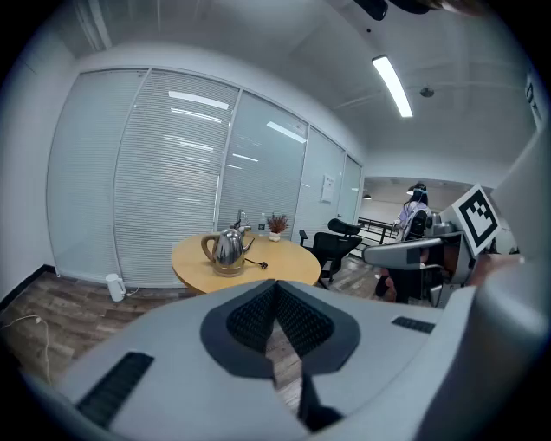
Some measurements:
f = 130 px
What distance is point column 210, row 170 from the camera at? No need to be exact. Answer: 117 centimeters
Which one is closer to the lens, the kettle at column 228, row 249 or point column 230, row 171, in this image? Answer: The kettle at column 228, row 249
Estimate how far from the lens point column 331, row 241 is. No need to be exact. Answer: 122 centimeters
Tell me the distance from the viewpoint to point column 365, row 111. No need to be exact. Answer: 225 centimeters
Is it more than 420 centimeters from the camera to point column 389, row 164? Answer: No
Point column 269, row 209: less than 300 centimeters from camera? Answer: Yes
